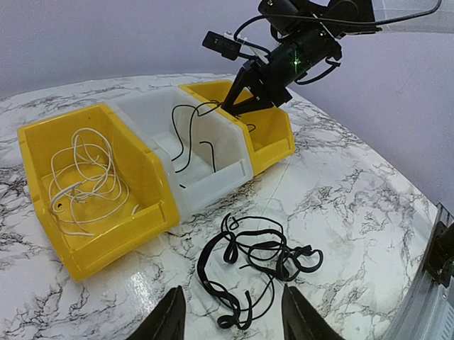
For a grab at the centre of this view, which way should the robot correct to get the yellow bin at (x=120, y=233), left or right?
A) right
B) left
Answer: B
If the arm reached for the image centre instead of the yellow bin at (x=120, y=233), which way would it be off from the yellow bin at (x=120, y=233), left or right?
A) left
B) right
Answer: B
